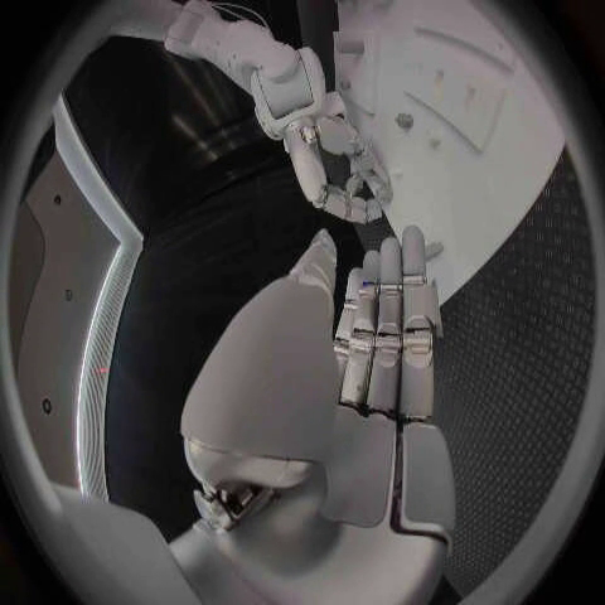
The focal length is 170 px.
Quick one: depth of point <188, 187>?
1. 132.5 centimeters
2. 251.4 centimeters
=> 1
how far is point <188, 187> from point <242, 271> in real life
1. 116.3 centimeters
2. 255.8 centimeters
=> 1
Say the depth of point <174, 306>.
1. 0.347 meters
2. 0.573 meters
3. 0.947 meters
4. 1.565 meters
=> 3
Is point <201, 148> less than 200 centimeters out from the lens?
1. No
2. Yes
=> 2
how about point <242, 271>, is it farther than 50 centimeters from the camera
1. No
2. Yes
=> 2
